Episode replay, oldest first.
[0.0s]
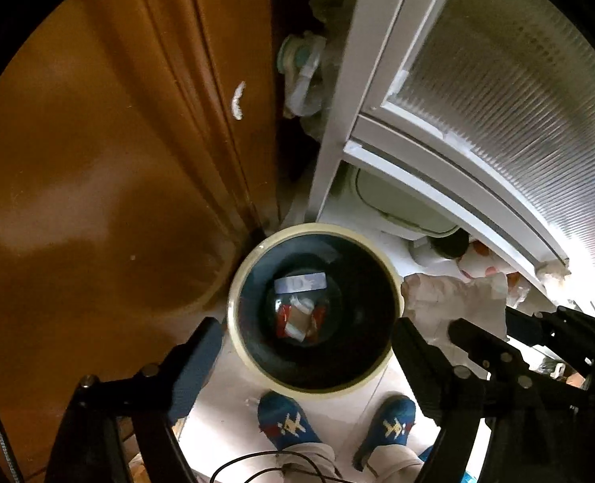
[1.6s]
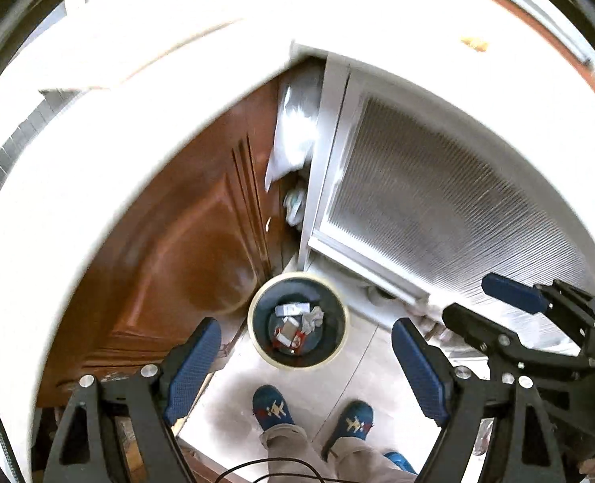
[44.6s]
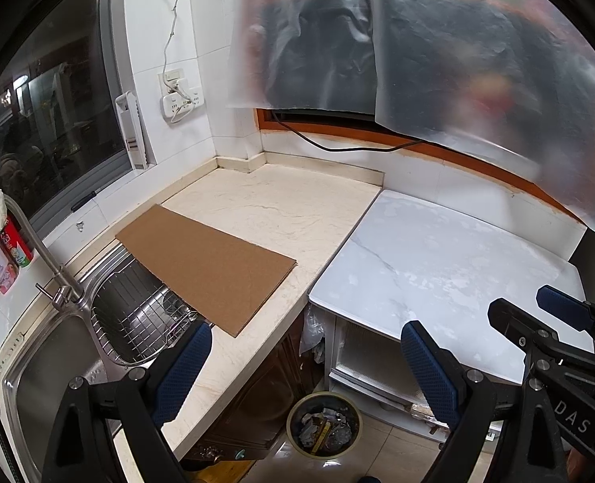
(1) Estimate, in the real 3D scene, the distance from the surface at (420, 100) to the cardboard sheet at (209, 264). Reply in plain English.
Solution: Close to 502 millimetres.
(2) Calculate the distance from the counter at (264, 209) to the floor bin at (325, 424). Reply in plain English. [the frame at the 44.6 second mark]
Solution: roughly 758 millimetres
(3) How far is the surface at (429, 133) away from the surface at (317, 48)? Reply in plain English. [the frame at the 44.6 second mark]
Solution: Estimated: 310 millimetres.
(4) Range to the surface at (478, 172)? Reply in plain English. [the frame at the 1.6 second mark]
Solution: I'd say 169 millimetres.
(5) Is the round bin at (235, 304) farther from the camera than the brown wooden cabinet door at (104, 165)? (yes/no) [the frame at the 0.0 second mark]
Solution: Yes
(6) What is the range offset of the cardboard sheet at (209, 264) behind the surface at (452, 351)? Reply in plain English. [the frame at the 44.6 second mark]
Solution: I'd say 163 millimetres.
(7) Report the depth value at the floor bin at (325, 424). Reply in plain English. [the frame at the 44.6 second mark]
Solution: Estimated at 696 millimetres.
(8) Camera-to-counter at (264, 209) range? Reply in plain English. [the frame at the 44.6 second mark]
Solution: Maybe 577 millimetres.
